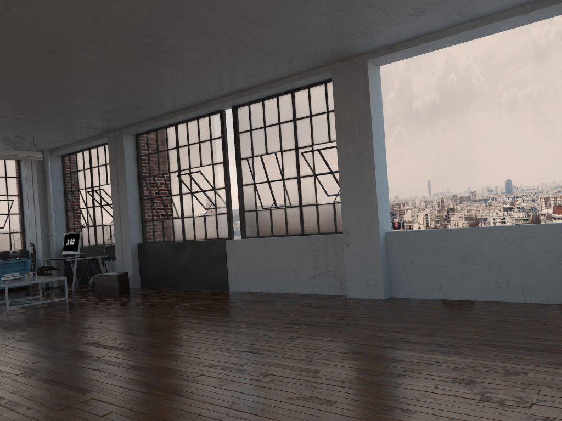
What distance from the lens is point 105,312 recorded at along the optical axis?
6.96m

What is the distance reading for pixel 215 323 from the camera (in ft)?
18.4

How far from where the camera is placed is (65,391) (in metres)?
3.45

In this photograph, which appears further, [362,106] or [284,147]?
[284,147]

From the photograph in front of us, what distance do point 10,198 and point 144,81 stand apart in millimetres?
6838

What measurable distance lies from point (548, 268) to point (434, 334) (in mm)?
1917

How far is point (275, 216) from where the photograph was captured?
7.92 metres

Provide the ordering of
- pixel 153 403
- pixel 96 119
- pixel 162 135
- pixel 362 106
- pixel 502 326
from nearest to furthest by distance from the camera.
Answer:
pixel 153 403 → pixel 502 326 → pixel 362 106 → pixel 96 119 → pixel 162 135

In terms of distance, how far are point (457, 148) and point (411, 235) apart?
90.0ft

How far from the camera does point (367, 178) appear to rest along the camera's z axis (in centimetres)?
649

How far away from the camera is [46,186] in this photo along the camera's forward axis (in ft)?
38.0

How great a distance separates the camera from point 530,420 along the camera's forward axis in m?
2.47

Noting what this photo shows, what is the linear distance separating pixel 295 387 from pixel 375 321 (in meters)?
2.08

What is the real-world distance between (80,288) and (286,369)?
8294mm

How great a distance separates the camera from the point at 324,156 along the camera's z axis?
7026 millimetres

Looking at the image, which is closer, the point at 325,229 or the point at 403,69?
the point at 325,229

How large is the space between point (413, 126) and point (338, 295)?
29833 millimetres

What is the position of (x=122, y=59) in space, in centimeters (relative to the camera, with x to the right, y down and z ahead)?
(-196, -204, 602)

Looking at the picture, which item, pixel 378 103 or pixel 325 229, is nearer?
pixel 378 103

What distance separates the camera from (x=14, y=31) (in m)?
5.02

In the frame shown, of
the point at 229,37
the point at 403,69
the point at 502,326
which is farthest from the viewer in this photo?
the point at 403,69

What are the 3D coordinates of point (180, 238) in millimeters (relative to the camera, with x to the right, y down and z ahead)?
(-1949, 284, 9413)

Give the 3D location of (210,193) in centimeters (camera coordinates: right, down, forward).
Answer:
(-129, -57, 891)
